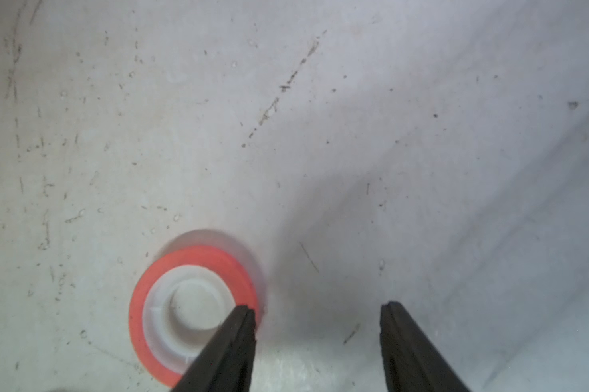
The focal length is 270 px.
**From where the fingers are now, what move reaches the pink roll @ (189, 257)? Give all three directions. Roughly is fine. Reply in plain English.**
52 millimetres to the left, 8 millimetres up and 19 millimetres forward, gripper frame.

